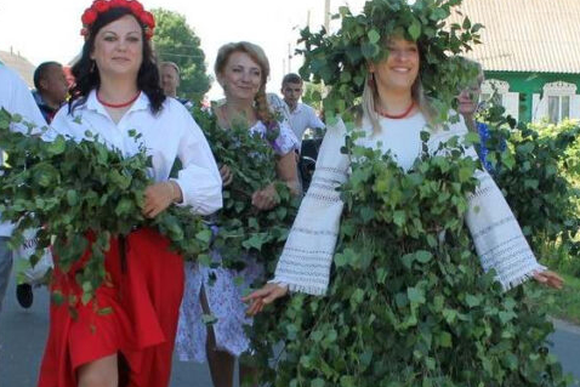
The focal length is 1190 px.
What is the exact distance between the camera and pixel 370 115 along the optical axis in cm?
491

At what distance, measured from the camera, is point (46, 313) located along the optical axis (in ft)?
34.0

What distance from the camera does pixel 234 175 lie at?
5.73 meters

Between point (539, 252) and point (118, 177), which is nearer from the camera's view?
point (118, 177)

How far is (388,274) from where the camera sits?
4.67 m

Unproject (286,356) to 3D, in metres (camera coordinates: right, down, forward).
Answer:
(-0.01, 0.65, 4.72)

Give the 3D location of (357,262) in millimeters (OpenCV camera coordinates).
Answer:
(262, 269, 4611)

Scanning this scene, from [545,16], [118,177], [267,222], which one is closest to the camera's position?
[118,177]

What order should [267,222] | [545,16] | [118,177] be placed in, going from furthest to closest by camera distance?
[545,16], [267,222], [118,177]

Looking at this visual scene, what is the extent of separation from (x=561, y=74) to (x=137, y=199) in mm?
41065

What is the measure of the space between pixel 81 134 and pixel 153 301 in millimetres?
745

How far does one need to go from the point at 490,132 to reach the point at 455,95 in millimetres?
918

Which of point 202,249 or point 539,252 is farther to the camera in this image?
point 539,252

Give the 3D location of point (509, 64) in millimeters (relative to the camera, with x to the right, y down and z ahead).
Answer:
(8078, -4741, 43716)

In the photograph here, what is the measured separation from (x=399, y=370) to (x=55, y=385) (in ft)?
4.60

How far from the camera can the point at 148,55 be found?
16.8ft

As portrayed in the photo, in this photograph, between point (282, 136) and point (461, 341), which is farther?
point (282, 136)

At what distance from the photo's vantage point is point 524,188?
18.4 ft

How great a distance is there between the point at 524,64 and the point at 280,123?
38760 mm

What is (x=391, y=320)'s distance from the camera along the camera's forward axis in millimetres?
4548

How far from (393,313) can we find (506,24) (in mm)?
42795

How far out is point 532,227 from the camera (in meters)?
5.68

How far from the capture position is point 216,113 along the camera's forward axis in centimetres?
631
